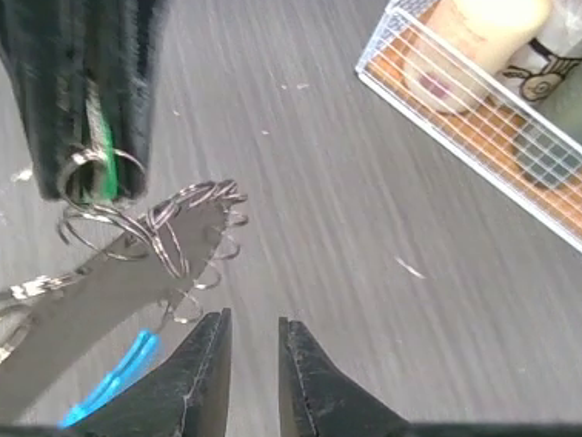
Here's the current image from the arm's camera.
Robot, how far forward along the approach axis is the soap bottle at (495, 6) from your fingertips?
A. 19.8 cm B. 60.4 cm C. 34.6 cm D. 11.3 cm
C.
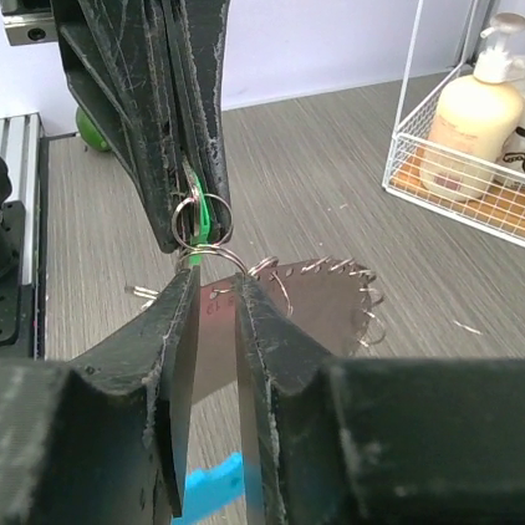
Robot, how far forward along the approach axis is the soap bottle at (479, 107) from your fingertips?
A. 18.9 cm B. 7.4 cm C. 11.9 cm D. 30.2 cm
D.
